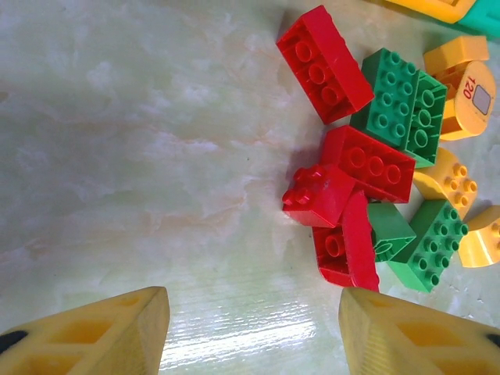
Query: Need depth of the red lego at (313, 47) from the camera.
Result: 18 centimeters from the camera.
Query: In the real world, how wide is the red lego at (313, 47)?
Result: My estimate is 4 centimeters.
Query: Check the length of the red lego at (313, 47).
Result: I'd guess 6 centimeters.
